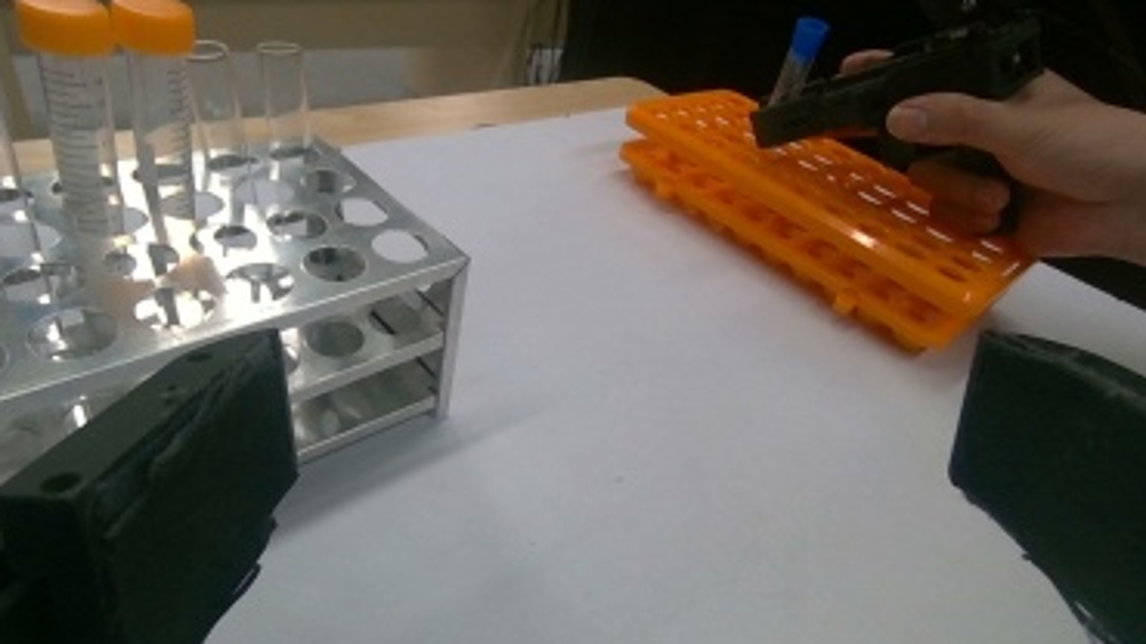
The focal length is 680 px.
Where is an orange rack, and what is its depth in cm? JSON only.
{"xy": [828, 212], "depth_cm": 37.6}
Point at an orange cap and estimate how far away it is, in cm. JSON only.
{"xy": [60, 17], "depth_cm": 17.4}
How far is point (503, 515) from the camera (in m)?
0.235
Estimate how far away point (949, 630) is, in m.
0.236
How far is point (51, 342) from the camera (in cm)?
16.0
